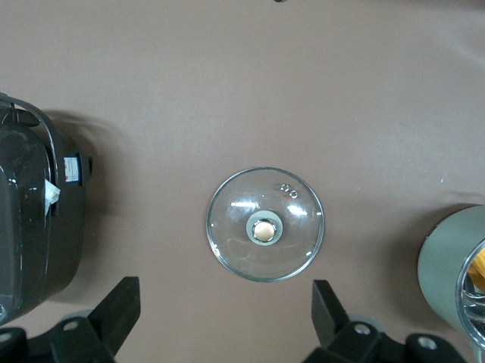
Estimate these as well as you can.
Width across the lid, please. Report lengths in inches.
9.5in
What depth does the camera see the rice cooker at (inches)?
18.4in
